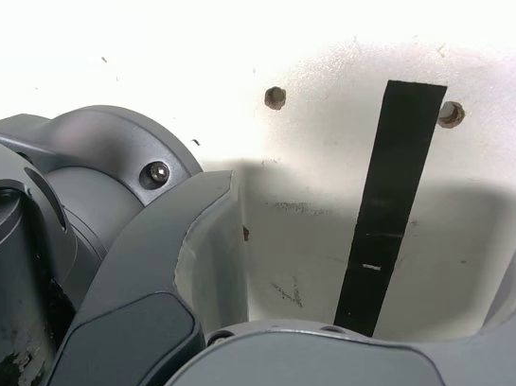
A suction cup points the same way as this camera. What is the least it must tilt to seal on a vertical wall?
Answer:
approx. 62°
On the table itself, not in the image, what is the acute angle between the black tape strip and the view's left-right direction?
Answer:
approx. 86°
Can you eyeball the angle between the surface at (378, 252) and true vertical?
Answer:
approx. 89°
